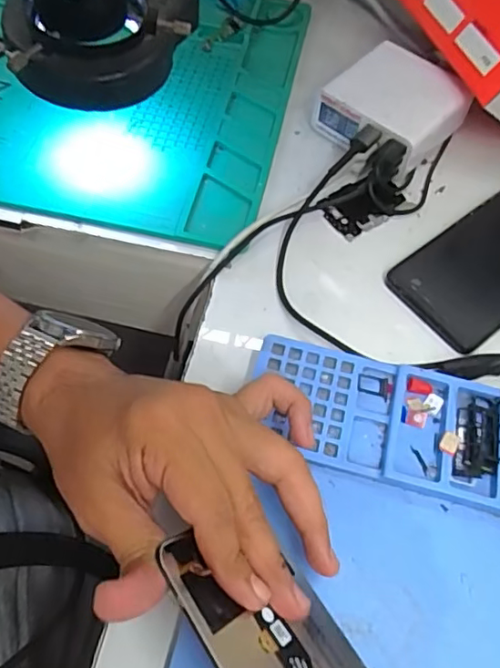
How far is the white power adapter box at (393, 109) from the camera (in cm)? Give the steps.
Endpoints: (327, 84), (439, 149)
Physical size ≈ 10.0 cm
Apparent size = √((439 - 327)² + (149 - 84)²) = 129 px
Focal length ≈ 570 px
Depth = focal length × physical size / apparent size = 570 × 10.0 / 129 = 44.2 cm
